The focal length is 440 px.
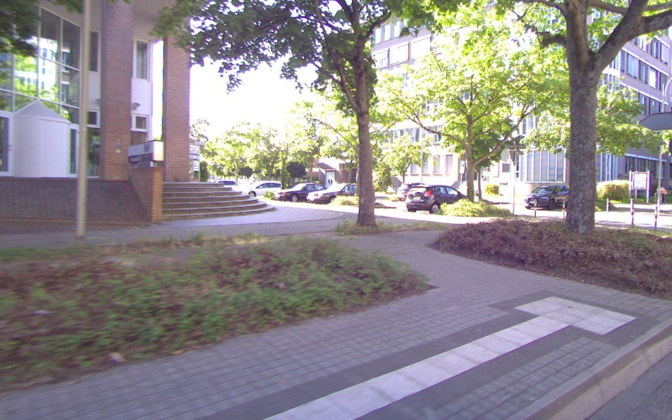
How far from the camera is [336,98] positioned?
47.2 ft

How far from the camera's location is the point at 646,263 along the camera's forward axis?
6.21 meters

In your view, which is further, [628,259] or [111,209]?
[111,209]

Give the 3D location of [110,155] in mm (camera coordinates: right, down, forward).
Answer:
(-7289, -1715, 14532)

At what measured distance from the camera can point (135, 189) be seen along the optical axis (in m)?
13.4

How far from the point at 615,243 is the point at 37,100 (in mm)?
22658

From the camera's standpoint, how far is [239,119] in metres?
37.8

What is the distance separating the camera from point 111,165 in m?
14.6

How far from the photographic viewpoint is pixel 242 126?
3858cm

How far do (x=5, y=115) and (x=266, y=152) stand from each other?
43866 mm

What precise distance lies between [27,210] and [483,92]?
1745cm

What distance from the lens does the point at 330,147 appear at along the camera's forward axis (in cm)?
4690

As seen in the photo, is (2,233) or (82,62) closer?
(82,62)

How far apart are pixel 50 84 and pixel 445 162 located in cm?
4058

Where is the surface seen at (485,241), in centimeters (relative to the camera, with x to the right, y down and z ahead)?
(264, 53, 763)

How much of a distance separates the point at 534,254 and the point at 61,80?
19.6 m

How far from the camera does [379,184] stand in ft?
175

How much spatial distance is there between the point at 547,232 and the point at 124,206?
10.7 m

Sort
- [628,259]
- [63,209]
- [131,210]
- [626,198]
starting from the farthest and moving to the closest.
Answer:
[626,198], [131,210], [63,209], [628,259]

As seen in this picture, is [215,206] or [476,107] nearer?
[215,206]

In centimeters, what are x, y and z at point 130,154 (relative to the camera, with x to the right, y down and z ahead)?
(-629, -167, 1377)

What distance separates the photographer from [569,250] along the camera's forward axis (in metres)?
6.72

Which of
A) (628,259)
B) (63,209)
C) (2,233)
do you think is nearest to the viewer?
(628,259)
